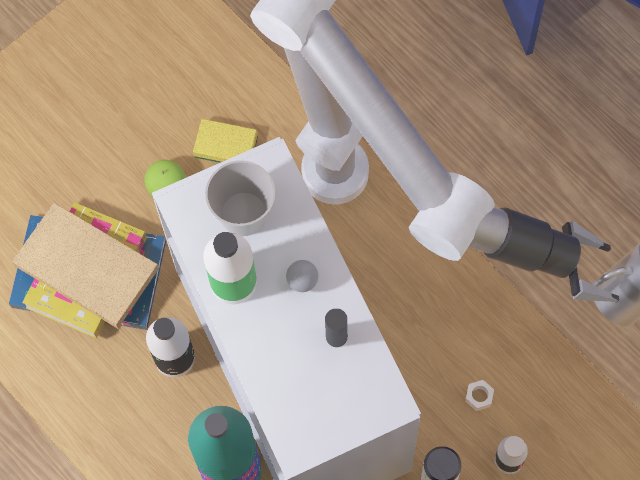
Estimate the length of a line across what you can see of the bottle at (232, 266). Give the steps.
Physical span ≈ 5.9 cm
Opposite edges: (207, 272), (253, 263)
Span in pixels = √((253 − 207)² + (272 − 263)²) = 47 px
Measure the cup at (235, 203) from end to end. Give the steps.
Physical span ≈ 9.6 cm
Opposite edges: (227, 229), (250, 162)
Span in pixels = √((250 − 227)² + (229 − 162)²) = 71 px
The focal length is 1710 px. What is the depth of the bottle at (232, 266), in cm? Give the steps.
Distance = focal length × physical span / span in pixels = 1710 × 5.9 / 47 = 214.7 cm
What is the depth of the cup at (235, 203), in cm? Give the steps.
Distance = focal length × physical span / span in pixels = 1710 × 9.6 / 71 = 231.2 cm
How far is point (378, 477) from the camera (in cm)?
245.7
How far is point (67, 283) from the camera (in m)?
2.560
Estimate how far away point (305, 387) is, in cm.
222.3
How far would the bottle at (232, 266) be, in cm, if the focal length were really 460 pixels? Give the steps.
Distance = focal length × physical span / span in pixels = 460 × 5.9 / 47 = 57.7 cm
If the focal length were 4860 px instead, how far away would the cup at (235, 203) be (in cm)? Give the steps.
Distance = focal length × physical span / span in pixels = 4860 × 9.6 / 71 = 657.1 cm
